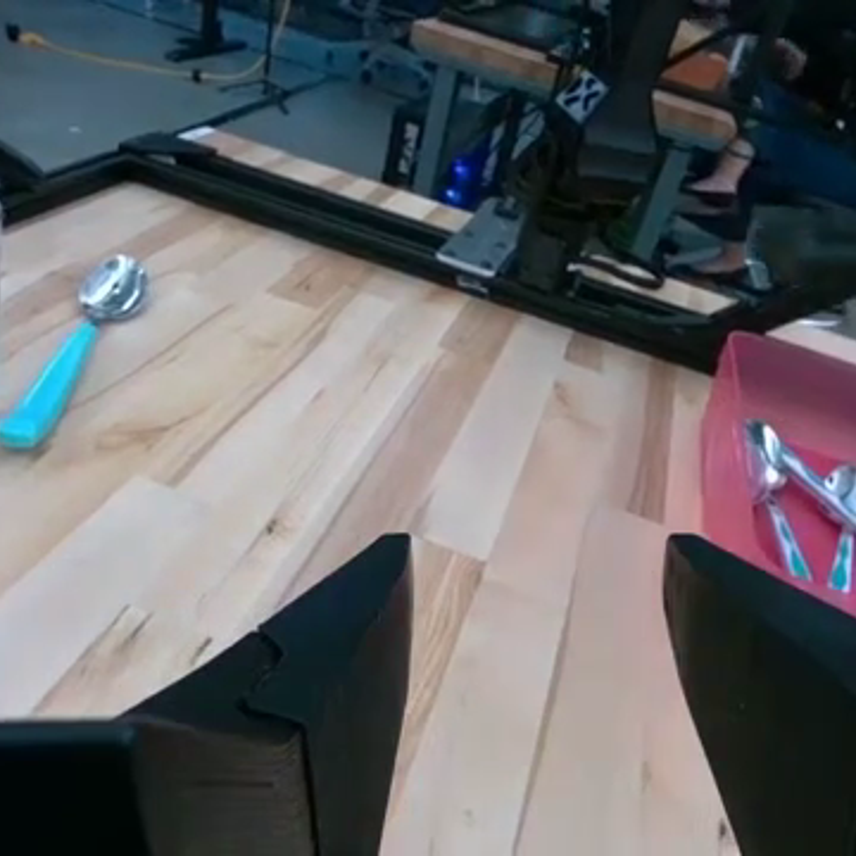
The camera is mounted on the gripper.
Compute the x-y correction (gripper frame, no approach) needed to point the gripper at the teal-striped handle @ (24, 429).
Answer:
222 mm to the left and 66 mm down
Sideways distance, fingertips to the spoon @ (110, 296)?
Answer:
234 mm to the left
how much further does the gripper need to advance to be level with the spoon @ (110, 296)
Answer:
379 mm
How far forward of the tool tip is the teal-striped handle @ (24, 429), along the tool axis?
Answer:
245 mm
